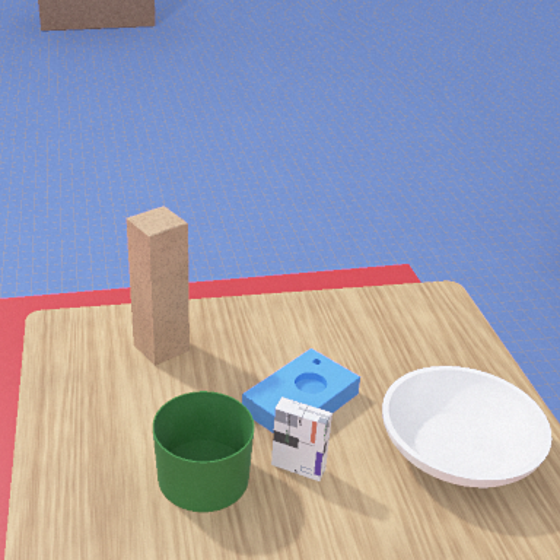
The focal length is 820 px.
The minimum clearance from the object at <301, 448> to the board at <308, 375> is 0.5 inches.
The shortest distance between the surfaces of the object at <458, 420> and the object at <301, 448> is 1.7 inches.
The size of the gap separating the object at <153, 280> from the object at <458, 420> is 6.9 inches.
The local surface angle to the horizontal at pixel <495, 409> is 41 degrees.
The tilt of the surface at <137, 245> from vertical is 0 degrees.
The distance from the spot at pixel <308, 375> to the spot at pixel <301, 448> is 3.7 inches.
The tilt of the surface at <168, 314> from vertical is 0 degrees.
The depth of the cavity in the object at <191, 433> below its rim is 1.8 inches.
